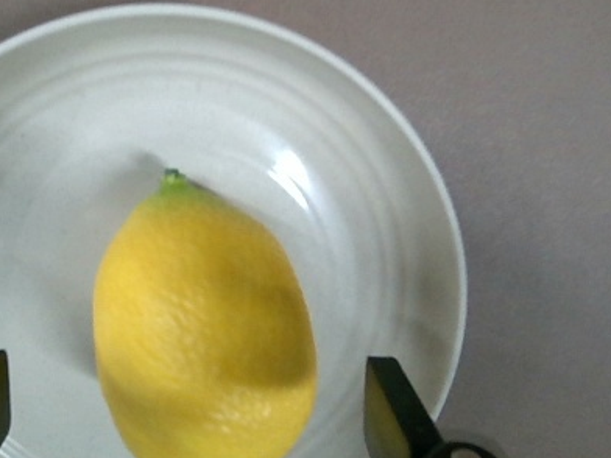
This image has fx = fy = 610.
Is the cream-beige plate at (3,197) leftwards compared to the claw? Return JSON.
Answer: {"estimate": true}
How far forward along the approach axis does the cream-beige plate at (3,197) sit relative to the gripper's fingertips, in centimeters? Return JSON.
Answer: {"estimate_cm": 3.6}
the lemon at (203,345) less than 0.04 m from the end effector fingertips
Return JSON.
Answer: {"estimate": true}
